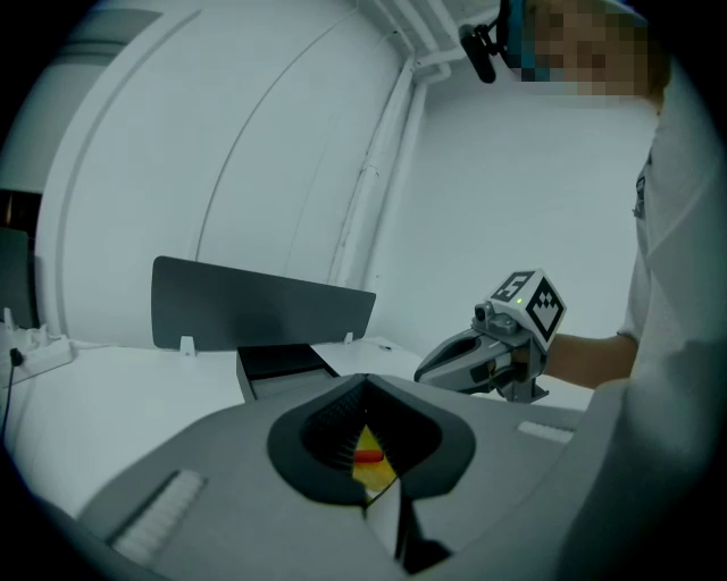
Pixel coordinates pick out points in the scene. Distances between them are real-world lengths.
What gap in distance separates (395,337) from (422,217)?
2.359 feet

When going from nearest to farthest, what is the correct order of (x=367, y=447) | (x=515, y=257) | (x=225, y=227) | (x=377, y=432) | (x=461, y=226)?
(x=377, y=432)
(x=367, y=447)
(x=225, y=227)
(x=515, y=257)
(x=461, y=226)

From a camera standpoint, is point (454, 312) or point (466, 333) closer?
point (466, 333)

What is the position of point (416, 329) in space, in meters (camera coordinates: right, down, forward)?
(0.281, 0.219, 0.890)

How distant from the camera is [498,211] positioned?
0.69m

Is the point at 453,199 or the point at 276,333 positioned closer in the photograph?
the point at 276,333

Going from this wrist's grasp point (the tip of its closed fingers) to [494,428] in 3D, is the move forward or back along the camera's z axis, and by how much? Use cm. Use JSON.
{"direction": "back", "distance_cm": 7.1}

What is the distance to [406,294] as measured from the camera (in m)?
0.95

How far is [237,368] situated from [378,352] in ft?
1.91

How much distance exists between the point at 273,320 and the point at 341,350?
0.31 meters

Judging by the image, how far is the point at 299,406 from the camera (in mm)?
58

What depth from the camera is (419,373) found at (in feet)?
0.61

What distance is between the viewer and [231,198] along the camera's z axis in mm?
411

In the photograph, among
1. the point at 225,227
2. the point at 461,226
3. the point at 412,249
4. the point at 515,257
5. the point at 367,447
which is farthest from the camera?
the point at 412,249

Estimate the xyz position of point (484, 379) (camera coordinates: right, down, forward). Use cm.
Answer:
(12.9, 9.7, 14.9)

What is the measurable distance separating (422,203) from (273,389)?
1.10 m

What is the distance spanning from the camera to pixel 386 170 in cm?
85.7

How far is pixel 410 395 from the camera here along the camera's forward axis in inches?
2.83

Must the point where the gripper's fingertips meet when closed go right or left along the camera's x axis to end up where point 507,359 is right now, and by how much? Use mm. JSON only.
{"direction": "right", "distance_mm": 143}

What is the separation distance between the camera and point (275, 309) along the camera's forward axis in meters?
0.49

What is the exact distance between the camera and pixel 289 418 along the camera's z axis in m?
0.05

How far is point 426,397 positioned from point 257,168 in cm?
68.8

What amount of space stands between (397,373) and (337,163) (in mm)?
898

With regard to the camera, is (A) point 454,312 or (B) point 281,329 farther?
(A) point 454,312

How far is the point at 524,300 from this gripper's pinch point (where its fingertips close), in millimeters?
161

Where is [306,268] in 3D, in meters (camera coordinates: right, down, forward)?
(-0.235, -0.085, 0.671)

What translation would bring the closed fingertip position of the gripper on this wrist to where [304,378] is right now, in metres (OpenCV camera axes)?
(-0.144, 0.152, 0.246)
